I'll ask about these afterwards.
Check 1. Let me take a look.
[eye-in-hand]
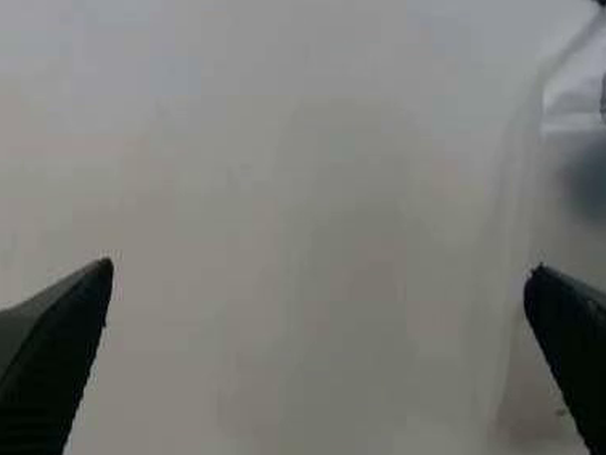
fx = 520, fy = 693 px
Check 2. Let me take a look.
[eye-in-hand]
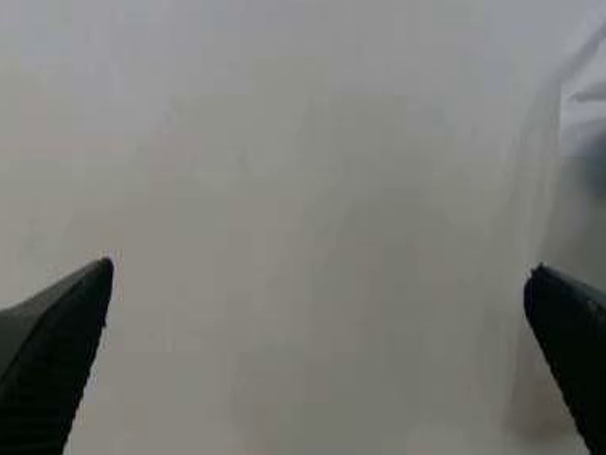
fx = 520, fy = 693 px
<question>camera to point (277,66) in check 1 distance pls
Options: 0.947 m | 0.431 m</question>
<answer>0.431 m</answer>
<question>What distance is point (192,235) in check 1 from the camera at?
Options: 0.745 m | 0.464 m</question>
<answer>0.464 m</answer>
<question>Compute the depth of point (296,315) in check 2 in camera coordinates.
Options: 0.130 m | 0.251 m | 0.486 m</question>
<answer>0.486 m</answer>
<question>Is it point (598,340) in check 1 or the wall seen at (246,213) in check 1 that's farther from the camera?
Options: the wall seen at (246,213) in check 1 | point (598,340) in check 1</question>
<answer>the wall seen at (246,213) in check 1</answer>
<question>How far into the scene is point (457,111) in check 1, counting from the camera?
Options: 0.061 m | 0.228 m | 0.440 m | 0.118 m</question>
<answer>0.440 m</answer>
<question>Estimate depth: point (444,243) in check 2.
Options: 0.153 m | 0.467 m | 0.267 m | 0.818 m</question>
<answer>0.467 m</answer>
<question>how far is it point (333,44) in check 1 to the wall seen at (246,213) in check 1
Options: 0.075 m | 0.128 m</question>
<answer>0.128 m</answer>
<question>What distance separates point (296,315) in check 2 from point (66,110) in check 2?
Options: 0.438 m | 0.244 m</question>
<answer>0.244 m</answer>
